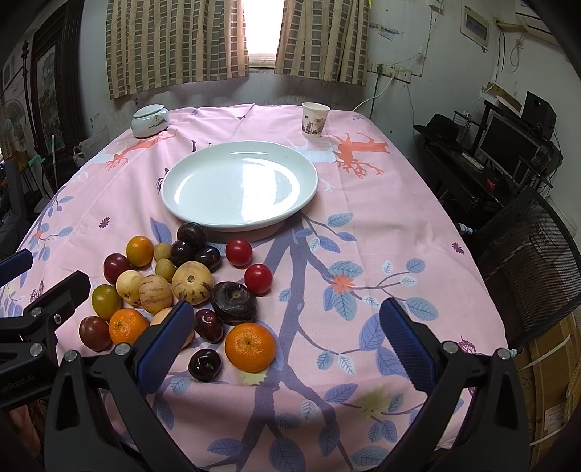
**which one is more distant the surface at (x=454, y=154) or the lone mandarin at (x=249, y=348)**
the surface at (x=454, y=154)

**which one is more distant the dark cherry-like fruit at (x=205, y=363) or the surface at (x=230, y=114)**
the surface at (x=230, y=114)

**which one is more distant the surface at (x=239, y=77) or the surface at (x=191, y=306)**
the surface at (x=239, y=77)

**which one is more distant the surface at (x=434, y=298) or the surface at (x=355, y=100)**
the surface at (x=355, y=100)

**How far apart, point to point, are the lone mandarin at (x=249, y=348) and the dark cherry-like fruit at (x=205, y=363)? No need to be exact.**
approx. 42 mm

